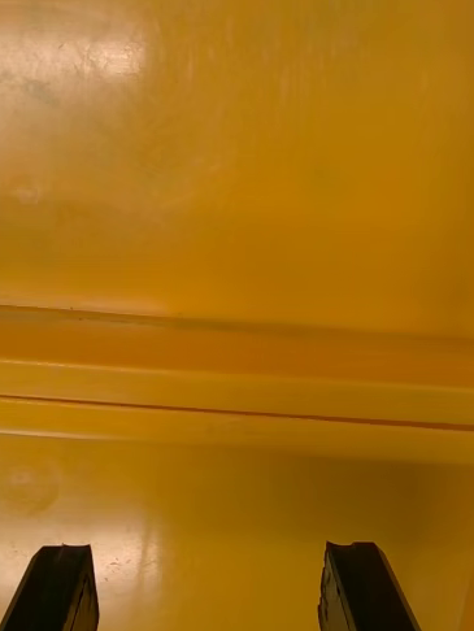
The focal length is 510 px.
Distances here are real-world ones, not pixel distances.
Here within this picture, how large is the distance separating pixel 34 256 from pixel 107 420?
9.5 centimetres

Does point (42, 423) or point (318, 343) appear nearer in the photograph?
point (42, 423)

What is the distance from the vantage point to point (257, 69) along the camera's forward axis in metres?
0.229

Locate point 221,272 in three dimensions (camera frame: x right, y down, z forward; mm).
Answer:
(-8, -21, 248)

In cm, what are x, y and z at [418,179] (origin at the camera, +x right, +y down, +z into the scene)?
(8.6, -6.4, 24.5)

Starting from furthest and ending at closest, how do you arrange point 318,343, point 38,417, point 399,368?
point 318,343, point 399,368, point 38,417

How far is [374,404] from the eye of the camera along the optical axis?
7.81 inches

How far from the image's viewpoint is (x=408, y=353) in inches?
9.30

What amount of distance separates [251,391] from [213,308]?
6.8 cm

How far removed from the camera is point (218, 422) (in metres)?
0.196

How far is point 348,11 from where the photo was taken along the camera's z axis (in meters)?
0.227

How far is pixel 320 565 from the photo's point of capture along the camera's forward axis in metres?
0.285

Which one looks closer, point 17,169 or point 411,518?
point 17,169

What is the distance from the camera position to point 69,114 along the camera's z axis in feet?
0.744

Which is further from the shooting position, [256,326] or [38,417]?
[256,326]

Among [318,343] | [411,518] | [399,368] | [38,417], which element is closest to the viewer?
[38,417]

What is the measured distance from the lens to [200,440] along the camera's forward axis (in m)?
0.197

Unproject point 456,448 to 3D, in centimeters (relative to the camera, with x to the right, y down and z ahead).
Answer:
(8.7, 5.3, 20.5)

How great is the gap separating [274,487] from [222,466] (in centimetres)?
3.1

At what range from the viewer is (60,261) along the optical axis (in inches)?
9.48

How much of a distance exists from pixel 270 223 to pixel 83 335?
10.1 centimetres

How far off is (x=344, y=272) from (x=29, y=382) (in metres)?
0.153

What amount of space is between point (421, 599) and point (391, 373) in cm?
17.2
